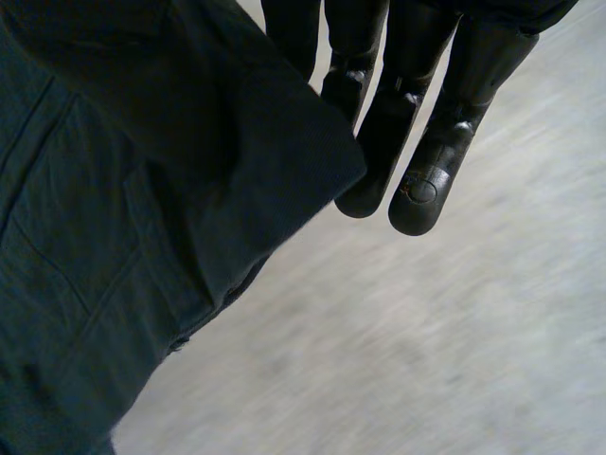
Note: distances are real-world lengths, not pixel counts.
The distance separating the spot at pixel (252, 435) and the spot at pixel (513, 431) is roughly 372 millimeters.
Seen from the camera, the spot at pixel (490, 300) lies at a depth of 556 millimeters.
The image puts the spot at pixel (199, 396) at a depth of 581 millimeters.
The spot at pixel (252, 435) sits 557 millimeters from the camera.
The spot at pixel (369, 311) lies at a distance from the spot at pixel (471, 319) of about 149 millimeters.
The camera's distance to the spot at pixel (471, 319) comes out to 554 millimeters.
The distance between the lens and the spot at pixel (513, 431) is 512 millimeters.
